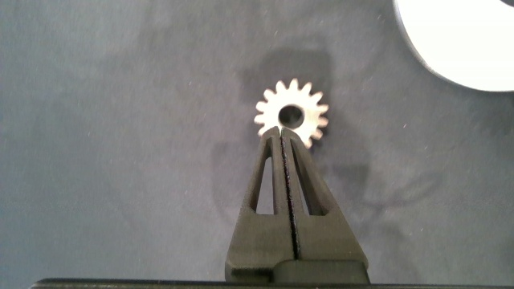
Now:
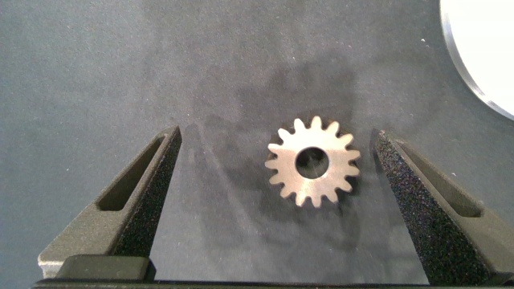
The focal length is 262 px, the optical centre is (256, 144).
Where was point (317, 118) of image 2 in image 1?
[294, 80]
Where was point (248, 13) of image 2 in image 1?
out of view
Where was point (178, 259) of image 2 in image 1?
[187, 202]
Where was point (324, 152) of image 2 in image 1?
[301, 107]
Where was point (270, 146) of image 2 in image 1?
[258, 105]
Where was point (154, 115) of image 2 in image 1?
[160, 82]
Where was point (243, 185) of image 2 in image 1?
[237, 137]
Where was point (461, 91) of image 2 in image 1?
[404, 51]
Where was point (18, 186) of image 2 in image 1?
[48, 150]
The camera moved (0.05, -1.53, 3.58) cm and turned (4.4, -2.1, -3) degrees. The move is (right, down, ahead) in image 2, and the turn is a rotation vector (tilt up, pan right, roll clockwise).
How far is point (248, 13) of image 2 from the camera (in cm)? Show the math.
In image 1: out of view, so can't triangulate
Depth by eye ≈ 13.0 cm
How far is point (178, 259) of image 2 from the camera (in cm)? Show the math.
In image 1: (187, 202)
Lens distortion: small
With the camera's turn undone = (187, 202) rotated by (-4.4, 2.1, 3) degrees = (192, 219)
Shift in y = 219 - 259 = -40 px
Pixels from centre = 219 - 144 = 75 px
Depth = (focal length * move down - pixels from centre * move ahead) / shift = (262 * (-1.53) - 75 * 3.58) / (-40) = (-400.86 - 268.5) / (-40) = -669.36 / (-40) = 16.7 cm
